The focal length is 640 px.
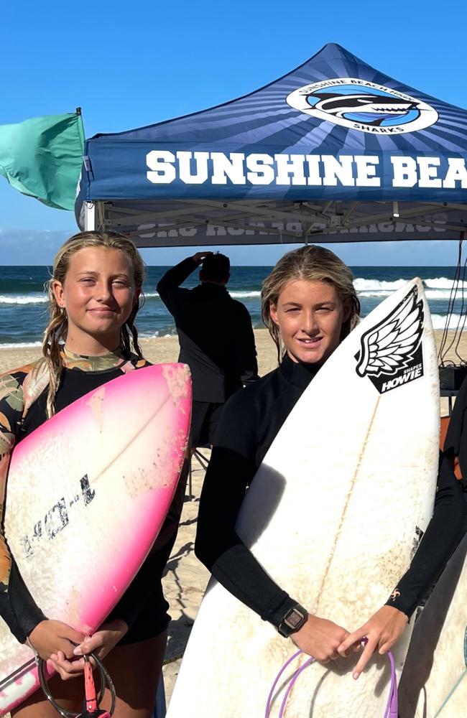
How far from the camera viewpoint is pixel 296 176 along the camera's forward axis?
292 cm

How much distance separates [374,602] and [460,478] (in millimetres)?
377

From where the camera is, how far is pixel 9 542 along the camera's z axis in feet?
5.11

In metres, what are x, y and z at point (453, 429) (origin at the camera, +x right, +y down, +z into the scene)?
(0.57, 0.18, 1.64)

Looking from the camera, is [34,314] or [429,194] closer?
[429,194]

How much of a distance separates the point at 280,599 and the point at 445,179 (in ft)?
7.81

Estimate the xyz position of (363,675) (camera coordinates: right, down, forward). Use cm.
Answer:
(32, 77, 155)

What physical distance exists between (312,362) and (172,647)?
5.53ft

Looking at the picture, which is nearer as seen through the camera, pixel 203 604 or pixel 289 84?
pixel 203 604

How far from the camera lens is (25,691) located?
1.46 metres

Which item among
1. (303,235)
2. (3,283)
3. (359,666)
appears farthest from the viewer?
(3,283)

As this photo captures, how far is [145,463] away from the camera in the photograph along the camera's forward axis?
146 centimetres

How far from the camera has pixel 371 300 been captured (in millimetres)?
27359

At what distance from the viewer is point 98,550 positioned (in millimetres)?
1470

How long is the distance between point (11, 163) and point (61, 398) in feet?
7.55

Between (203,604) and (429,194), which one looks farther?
(429,194)

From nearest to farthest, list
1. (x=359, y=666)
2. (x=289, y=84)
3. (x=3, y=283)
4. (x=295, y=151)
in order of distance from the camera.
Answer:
1. (x=359, y=666)
2. (x=295, y=151)
3. (x=289, y=84)
4. (x=3, y=283)

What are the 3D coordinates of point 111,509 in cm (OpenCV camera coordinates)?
(-29, 35, 148)

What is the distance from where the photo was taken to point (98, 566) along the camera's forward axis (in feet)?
4.76

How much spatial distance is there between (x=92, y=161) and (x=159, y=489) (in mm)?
1702

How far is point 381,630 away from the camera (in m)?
1.38

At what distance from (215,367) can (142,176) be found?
5.47 feet

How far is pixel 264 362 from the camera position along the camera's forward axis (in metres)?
11.9
